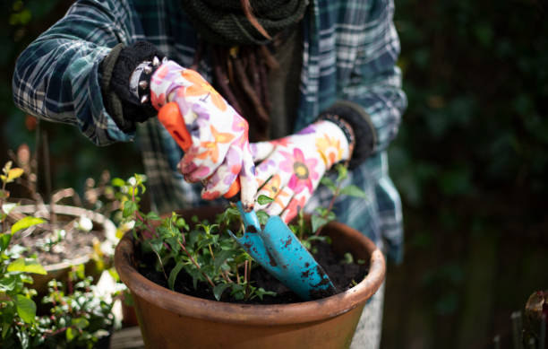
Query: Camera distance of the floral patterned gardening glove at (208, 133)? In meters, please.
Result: Close to 0.711 metres.
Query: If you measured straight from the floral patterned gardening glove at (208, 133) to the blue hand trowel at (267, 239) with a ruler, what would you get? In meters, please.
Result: approx 0.135 metres
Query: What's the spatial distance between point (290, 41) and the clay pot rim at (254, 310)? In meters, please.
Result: roughly 0.521 metres
